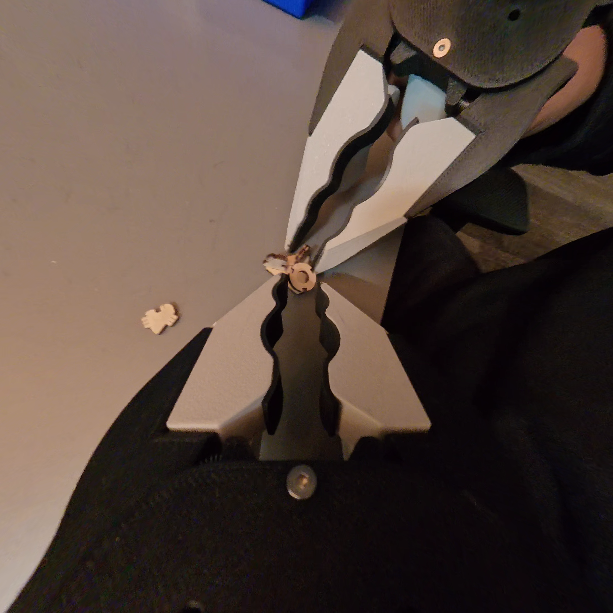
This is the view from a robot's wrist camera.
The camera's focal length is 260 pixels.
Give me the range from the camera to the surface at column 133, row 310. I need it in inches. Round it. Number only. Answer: 6
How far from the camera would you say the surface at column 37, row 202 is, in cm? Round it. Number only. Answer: 15
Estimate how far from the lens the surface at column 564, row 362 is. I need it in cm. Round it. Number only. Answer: 13
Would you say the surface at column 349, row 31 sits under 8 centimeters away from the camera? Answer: no
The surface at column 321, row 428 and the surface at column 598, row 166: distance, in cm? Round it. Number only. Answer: 31
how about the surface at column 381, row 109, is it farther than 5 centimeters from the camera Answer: yes
